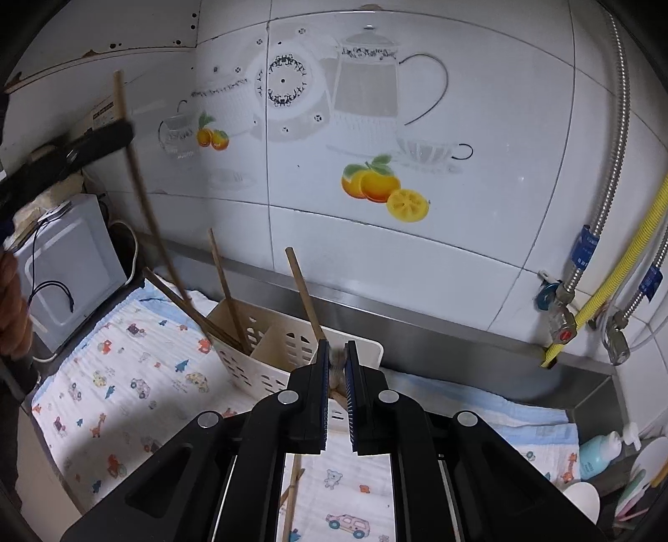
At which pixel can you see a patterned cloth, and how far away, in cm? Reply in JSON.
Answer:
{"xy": [125, 375], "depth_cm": 32.3}

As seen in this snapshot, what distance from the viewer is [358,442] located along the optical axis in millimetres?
67

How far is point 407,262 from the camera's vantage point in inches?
11.87

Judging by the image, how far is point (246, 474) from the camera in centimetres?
4.8

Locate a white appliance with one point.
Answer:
(71,258)

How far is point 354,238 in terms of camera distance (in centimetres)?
31.0

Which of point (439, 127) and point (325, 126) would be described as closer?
point (439, 127)

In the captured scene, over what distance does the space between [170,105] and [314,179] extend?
0.279m

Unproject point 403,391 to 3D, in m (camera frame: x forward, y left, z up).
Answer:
(0.355, -0.107, -0.163)

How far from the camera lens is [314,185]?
285mm

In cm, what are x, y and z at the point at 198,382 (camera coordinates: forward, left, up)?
(34.5, 21.2, -15.7)

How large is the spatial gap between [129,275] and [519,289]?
79.0 cm

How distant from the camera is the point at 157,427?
0.271 metres

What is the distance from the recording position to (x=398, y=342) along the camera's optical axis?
13.66 inches

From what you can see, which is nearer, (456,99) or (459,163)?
(456,99)

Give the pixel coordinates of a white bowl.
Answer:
(584, 500)

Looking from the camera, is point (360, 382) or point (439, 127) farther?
point (439, 127)

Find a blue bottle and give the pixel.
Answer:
(597, 454)

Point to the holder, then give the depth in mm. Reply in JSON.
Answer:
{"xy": [283, 354], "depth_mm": 323}

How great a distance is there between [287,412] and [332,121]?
0.265 m

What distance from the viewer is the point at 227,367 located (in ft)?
1.002

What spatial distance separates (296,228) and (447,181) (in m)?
0.197

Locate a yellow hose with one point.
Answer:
(618, 267)
